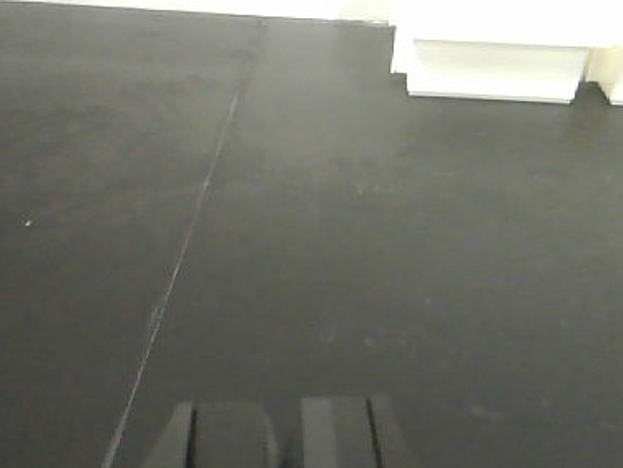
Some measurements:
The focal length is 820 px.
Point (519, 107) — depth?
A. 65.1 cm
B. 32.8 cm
A
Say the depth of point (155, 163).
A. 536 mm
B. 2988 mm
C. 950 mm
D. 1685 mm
A
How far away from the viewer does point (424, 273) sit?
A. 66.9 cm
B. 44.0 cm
B
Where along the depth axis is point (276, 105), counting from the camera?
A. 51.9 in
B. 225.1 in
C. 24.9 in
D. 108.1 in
C
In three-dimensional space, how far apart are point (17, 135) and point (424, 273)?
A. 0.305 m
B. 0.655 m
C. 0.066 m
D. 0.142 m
A
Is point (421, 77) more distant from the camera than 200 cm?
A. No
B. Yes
A
